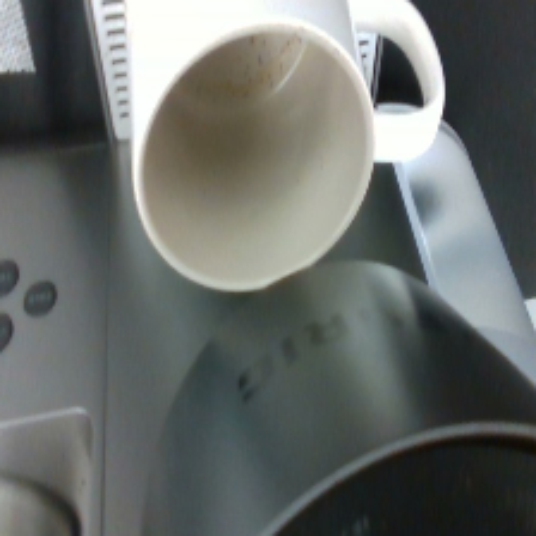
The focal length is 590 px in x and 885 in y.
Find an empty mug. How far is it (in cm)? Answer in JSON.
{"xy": [257, 144], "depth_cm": 29.6}
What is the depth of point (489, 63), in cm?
36.6
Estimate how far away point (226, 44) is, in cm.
29.4
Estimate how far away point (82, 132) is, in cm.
32.9
